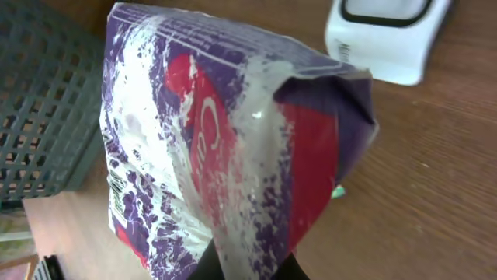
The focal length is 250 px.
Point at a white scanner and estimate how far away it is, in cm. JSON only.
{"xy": [385, 35], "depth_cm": 20.6}
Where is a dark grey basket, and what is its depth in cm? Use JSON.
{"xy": [39, 101], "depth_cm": 42.5}
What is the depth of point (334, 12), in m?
0.233
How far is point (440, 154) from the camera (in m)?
0.220
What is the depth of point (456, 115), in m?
0.220
